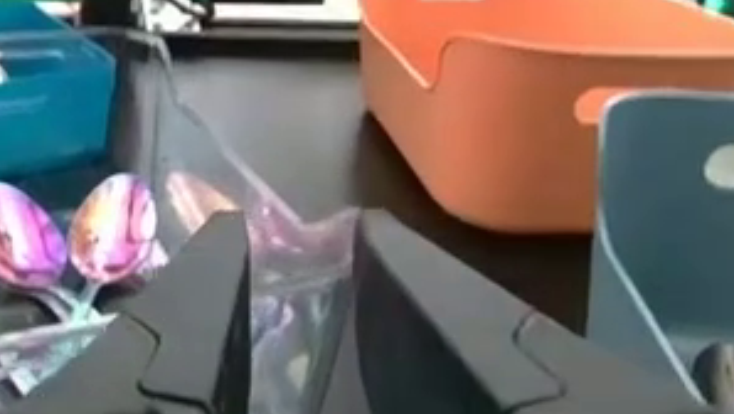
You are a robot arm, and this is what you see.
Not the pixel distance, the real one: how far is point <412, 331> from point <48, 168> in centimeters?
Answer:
44.7 centimetres
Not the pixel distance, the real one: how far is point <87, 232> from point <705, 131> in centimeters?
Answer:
28.8 centimetres
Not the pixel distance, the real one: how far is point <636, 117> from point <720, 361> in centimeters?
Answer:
10.8 centimetres
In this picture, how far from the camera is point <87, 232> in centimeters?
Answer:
38.5 centimetres
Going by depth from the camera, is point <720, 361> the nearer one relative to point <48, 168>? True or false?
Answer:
true
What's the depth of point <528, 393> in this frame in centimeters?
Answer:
6.6 centimetres
